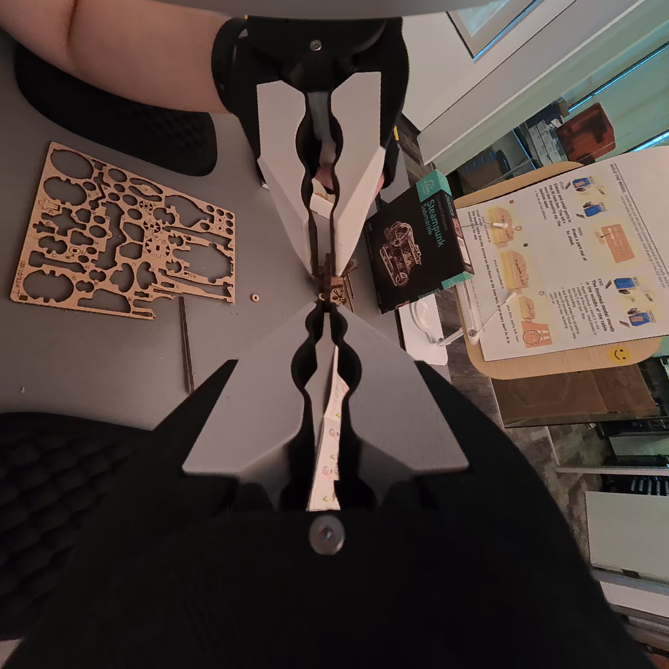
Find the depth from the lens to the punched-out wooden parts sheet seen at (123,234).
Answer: around 29.7 cm
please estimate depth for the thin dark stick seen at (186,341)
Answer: around 30.9 cm
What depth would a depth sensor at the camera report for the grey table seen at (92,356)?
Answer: around 25.5 cm
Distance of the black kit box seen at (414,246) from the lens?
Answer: around 51.4 cm
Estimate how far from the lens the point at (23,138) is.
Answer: around 26.1 cm
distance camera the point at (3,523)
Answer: around 18.8 cm
